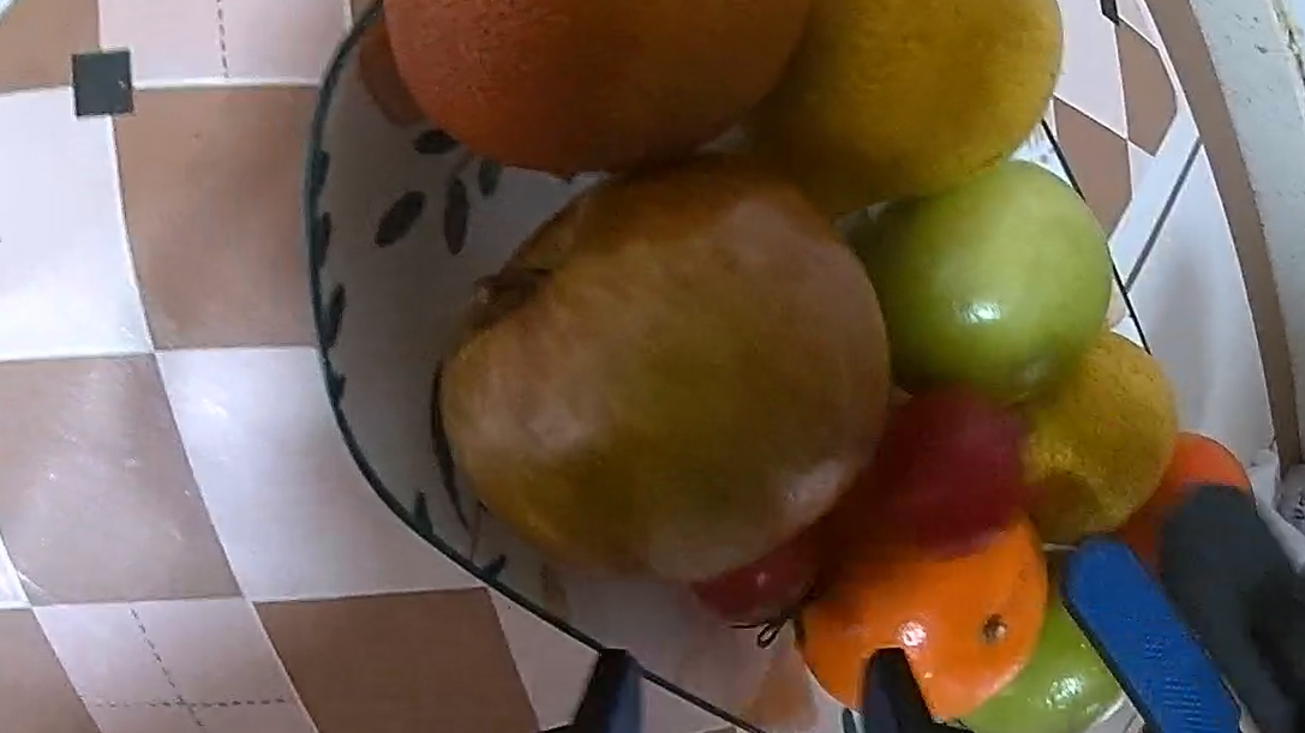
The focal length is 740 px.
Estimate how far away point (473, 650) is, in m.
0.144
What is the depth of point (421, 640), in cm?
13.7
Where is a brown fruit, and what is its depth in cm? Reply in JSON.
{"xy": [664, 389], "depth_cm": 9.9}
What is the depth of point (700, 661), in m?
0.178
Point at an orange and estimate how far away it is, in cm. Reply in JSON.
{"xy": [964, 622], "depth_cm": 15.7}
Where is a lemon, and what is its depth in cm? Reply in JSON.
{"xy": [1103, 426], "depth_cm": 17.3}
